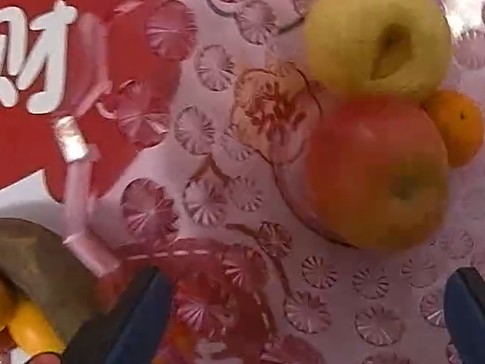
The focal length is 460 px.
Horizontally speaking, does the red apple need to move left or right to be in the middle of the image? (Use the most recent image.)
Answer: left
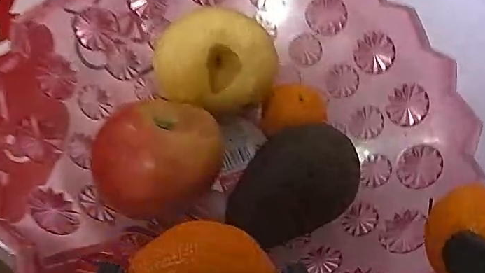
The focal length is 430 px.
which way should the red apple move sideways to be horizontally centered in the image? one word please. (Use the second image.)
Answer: right
